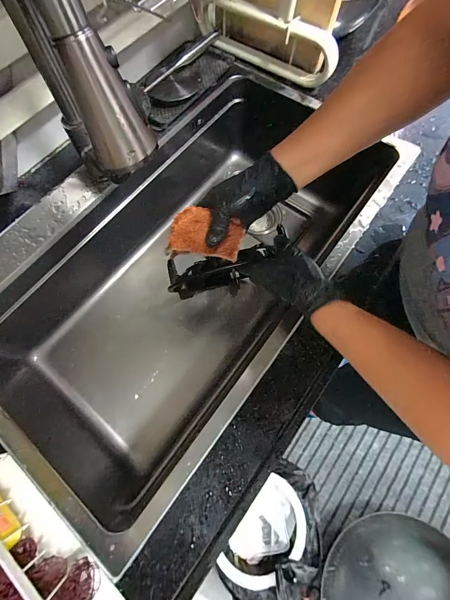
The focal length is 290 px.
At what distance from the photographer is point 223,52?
0.570 metres

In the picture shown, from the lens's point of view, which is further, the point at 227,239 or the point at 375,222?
the point at 375,222

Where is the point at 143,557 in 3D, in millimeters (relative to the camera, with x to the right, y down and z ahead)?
(-92, 276, 340)

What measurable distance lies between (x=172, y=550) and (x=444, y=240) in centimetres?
40.7

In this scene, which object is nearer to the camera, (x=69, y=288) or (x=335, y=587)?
(x=69, y=288)

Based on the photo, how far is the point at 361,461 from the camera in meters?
1.086

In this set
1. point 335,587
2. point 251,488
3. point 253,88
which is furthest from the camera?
point 335,587

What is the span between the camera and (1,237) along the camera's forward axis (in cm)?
44.2

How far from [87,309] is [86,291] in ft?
0.131

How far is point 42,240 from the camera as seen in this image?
0.442m

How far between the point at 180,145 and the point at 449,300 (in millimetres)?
521

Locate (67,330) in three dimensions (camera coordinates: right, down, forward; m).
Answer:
(-0.329, 0.060, 0.586)

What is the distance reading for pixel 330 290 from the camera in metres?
0.440

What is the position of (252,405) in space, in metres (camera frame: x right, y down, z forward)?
(0.031, 0.130, 0.392)

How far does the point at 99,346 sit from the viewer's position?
24.08 inches

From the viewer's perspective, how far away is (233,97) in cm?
60.9

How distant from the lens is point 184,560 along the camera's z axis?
0.341m

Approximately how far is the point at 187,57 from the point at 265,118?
0.232 m

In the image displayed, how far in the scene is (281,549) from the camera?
2.547 ft

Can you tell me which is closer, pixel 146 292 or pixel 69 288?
pixel 69 288

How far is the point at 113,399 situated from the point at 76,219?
34.9 cm

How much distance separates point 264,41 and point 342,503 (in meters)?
1.283

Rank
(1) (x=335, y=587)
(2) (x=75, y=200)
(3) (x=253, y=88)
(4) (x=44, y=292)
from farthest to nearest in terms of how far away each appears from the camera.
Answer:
(1) (x=335, y=587), (3) (x=253, y=88), (4) (x=44, y=292), (2) (x=75, y=200)
